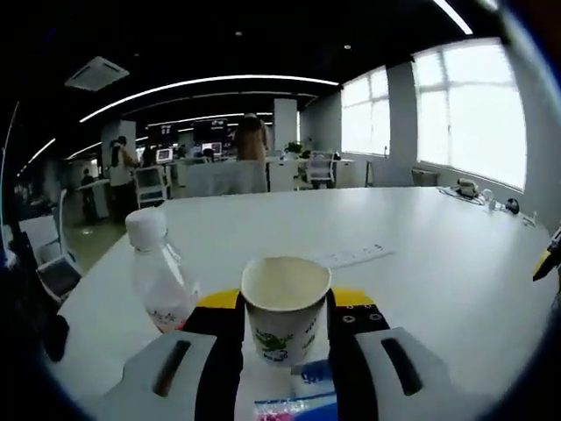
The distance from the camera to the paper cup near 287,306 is 8.8 cm.
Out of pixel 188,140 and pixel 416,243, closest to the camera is pixel 416,243.
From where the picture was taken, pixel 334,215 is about 58.9 cm away.
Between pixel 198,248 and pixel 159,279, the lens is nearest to pixel 159,279.
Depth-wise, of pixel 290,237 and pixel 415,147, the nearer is pixel 290,237.
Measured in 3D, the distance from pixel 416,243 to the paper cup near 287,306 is 44.8 cm.
